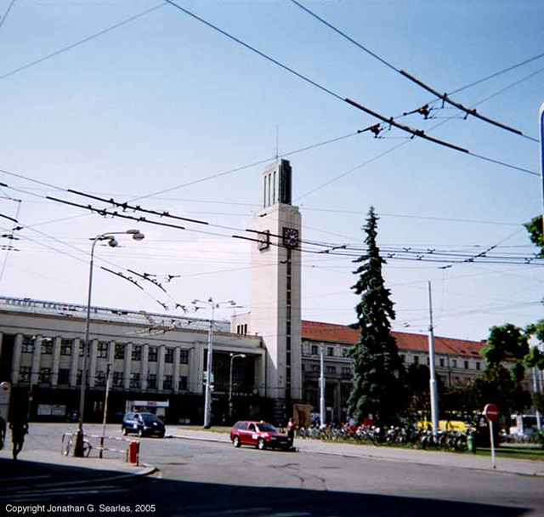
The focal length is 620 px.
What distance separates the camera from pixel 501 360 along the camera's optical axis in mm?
30484

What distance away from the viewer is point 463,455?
102 ft

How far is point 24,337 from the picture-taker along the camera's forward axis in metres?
72.4

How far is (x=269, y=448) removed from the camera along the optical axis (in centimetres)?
3422

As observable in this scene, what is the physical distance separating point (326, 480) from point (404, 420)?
30895 millimetres

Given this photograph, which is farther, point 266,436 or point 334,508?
point 266,436

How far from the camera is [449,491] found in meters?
15.4

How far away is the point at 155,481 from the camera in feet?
54.9

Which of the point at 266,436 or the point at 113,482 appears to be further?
the point at 266,436

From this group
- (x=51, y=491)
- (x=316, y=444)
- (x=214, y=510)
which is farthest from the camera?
(x=316, y=444)

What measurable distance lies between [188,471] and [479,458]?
50.6 feet

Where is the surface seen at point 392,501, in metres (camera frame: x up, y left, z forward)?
(-5.19, -2.57, 13.25)

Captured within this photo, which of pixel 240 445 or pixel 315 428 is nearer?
pixel 240 445

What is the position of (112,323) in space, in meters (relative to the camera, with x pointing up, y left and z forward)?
(-8.25, 20.22, 78.69)

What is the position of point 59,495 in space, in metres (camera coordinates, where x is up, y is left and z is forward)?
(-5.11, 4.58, 13.39)

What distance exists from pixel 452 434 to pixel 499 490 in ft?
65.7

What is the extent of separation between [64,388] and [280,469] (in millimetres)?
58084

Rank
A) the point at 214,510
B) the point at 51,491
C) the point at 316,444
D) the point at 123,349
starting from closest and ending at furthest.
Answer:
the point at 214,510 → the point at 51,491 → the point at 316,444 → the point at 123,349

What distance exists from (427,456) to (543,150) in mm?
27626

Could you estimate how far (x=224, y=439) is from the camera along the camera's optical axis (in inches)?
1697

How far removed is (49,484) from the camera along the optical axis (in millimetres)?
15039

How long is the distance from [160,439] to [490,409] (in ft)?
73.8

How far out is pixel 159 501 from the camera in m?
13.0
